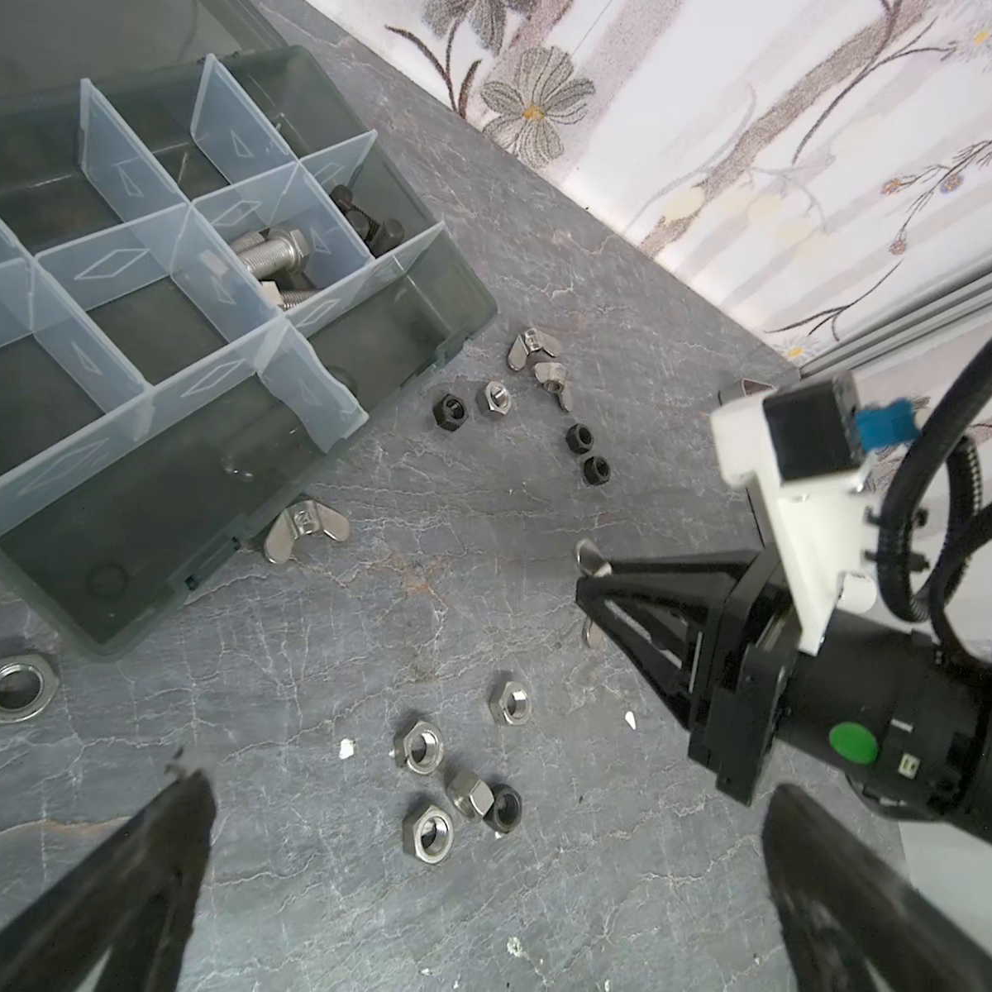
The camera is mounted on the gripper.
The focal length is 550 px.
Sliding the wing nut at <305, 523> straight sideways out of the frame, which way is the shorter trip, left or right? Left
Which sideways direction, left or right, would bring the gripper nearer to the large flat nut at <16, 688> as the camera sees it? Left
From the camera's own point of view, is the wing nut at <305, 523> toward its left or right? Left
